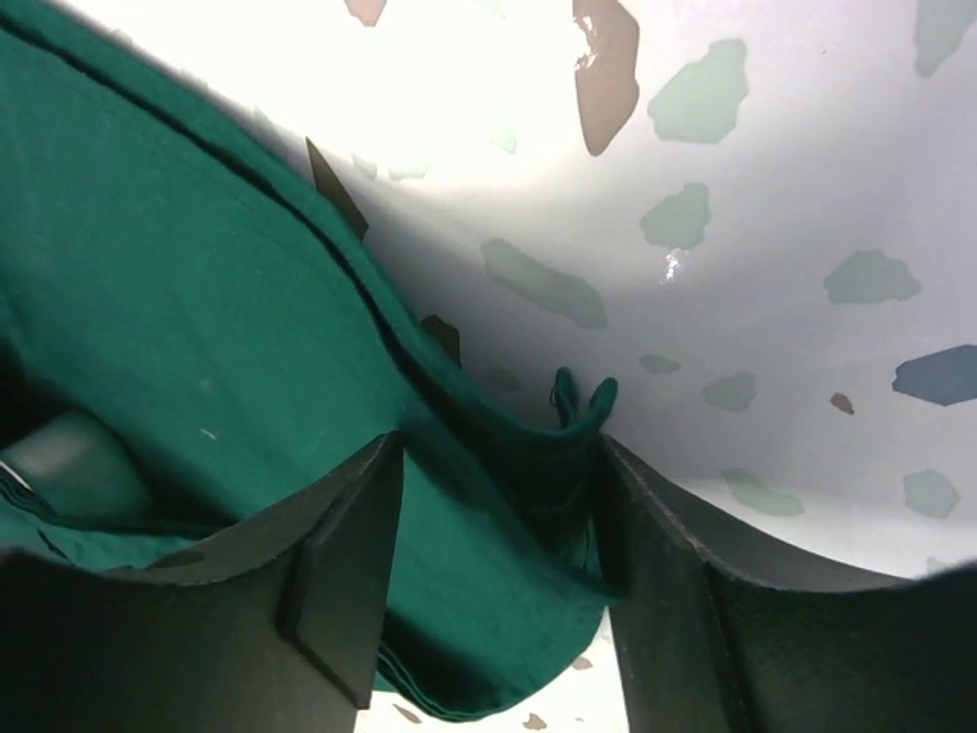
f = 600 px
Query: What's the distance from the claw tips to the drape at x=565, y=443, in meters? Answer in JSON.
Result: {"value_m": 0.018}
